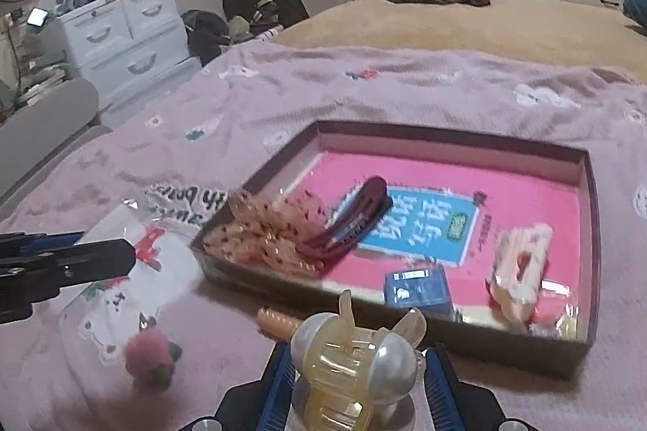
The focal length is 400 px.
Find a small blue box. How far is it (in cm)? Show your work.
Position in the image: (411, 288)
Edge pixels: (384, 291), (449, 291)
Span in pixels = 449 - 384 = 65 px
Real span: about 4.3 cm
Depth = focal length * real span / span in pixels = 400 * 4.3 / 65 = 26.5 cm
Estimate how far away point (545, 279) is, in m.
0.273
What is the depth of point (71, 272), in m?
0.145
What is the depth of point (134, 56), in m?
1.225
